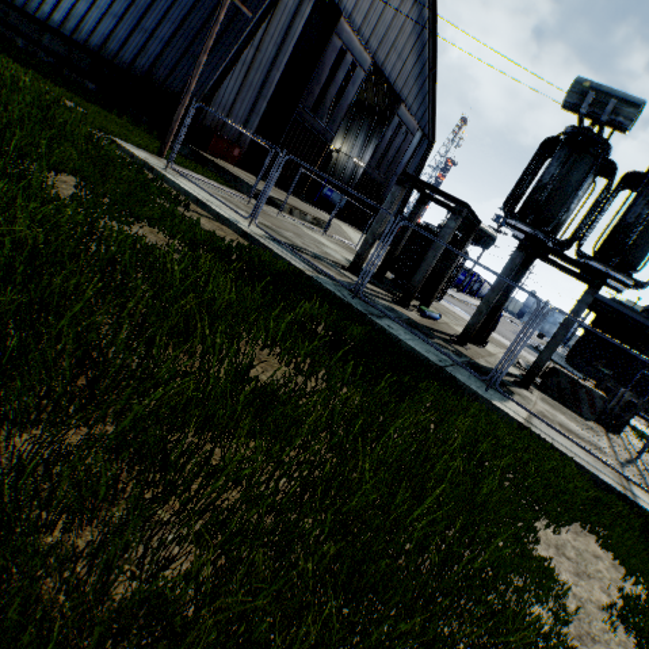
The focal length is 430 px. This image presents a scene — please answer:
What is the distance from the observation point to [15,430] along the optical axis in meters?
2.43

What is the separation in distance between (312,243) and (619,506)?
1281 centimetres

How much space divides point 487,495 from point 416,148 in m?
41.0

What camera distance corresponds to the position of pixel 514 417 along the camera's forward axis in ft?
26.0

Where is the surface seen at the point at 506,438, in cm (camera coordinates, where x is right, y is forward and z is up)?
(286, 651, -179)

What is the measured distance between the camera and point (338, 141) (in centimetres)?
4819

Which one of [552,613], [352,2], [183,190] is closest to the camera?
[552,613]

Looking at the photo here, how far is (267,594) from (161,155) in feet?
54.6

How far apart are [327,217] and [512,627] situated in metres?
29.2

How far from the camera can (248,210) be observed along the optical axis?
602 inches

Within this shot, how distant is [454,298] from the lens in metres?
35.8

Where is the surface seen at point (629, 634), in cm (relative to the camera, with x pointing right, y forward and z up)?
(263, 342, -267)

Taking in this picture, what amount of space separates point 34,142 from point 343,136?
43.6 meters

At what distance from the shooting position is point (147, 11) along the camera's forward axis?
82.9 ft

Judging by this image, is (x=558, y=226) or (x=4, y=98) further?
(x=558, y=226)

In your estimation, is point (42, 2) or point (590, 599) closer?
point (590, 599)

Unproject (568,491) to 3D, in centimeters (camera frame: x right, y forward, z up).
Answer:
(350, 583, -238)

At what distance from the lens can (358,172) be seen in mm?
47307

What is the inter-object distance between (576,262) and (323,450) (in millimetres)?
10446

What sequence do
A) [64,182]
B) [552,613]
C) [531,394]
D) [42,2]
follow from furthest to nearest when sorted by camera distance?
[42,2]
[531,394]
[64,182]
[552,613]

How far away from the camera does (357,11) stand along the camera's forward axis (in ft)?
87.4

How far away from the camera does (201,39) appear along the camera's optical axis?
23.2m

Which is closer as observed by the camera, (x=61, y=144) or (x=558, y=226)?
(x=61, y=144)
